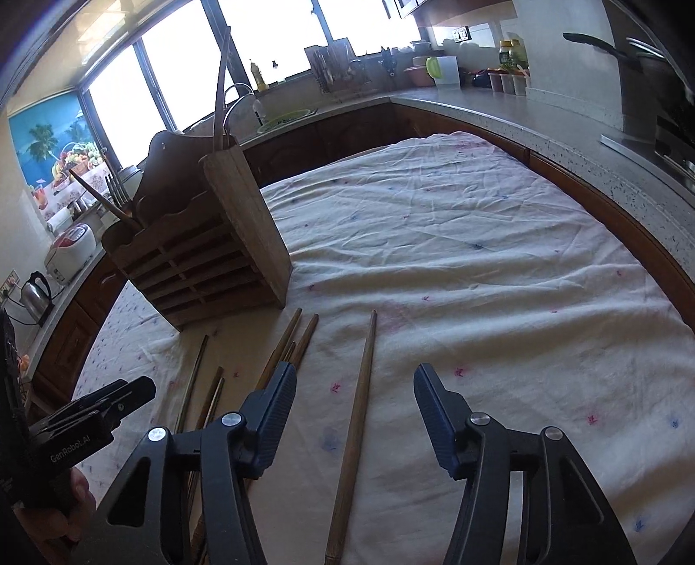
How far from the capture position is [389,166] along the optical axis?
37.7 centimetres

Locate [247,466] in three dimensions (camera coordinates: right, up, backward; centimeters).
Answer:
(-3.1, -5.0, -6.4)

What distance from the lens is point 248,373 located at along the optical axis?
186mm

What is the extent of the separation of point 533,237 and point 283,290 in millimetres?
230

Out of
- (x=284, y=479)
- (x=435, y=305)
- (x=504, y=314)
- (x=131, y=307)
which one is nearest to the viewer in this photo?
(x=284, y=479)

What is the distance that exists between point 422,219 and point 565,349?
181 mm

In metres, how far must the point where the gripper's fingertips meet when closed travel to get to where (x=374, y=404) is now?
0.031

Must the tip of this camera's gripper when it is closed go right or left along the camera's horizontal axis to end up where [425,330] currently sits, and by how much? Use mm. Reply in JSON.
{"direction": "right", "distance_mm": 46}

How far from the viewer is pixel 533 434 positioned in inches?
2.60

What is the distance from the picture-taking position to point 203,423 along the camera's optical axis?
0.161 metres

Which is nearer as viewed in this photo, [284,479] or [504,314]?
[284,479]

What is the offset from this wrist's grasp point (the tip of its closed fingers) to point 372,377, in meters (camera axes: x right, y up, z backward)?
(0.011, -0.011, -0.029)

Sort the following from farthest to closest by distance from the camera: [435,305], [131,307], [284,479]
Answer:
[131,307] > [435,305] > [284,479]

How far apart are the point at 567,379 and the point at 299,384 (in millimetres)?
169

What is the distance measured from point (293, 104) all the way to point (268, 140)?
21.56 inches

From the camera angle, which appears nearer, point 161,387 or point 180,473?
point 180,473

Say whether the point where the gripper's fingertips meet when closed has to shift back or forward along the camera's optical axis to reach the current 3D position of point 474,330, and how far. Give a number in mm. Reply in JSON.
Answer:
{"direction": "forward", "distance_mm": 28}

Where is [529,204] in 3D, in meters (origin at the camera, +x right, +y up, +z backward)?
(0.189, 0.101, -0.228)

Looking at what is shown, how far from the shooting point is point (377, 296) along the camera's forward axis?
0.202 meters

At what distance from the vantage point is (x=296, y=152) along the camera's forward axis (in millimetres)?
1091

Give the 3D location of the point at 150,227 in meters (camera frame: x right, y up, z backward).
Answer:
(-0.157, 0.055, -0.159)

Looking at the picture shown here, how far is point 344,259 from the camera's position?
0.244 m

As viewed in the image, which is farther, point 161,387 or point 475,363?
point 161,387

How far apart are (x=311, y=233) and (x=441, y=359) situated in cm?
20.9

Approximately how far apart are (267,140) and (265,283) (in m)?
1.135

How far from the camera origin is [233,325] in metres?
0.227

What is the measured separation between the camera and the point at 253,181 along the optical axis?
205 millimetres
